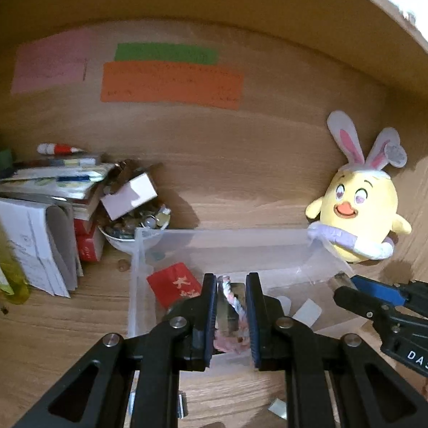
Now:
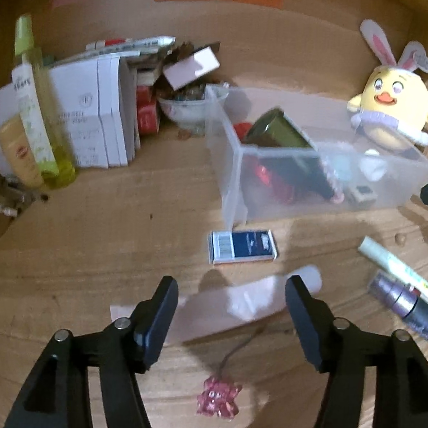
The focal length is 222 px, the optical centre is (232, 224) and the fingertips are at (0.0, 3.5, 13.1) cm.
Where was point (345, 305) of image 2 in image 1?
out of view
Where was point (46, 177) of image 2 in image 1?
[4, 293]
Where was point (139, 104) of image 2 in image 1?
[78, 236]
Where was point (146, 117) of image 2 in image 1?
[86, 249]
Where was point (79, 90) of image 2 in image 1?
[19, 230]
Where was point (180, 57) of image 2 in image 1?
[120, 180]
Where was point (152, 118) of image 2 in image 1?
[92, 250]
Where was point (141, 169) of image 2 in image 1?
[81, 305]
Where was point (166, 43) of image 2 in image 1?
[96, 179]
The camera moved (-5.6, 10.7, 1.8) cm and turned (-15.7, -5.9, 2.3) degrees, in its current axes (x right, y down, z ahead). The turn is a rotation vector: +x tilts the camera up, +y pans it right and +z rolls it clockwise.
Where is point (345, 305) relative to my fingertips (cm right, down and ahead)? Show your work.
In image 1: out of view, so can't triangulate
Depth ~ 14.8 cm
Right of the camera ~ 8.8 cm
Down from the camera ~ 6.3 cm
From the fingertips = (right, down, depth) - fingertips = (8.8, 6.3, 14.8) - (0.0, 3.5, 13.1) = (8.8, 2.8, 1.7) cm
Would closing now pinch that exact spot? no
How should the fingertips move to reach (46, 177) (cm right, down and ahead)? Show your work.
In image 1: (4, 293)
Lens distortion: too large to triangulate
Depth ~ 19.2 cm
Right of the camera ~ -22.3 cm
Down from the camera ~ -5.7 cm
From the fingertips = (right, down, depth) - fingertips = (-22.3, -5.7, 19.2) - (0.0, 3.5, 13.1) = (-22.3, -9.2, 6.1) cm
Would closing now pinch that exact spot? no
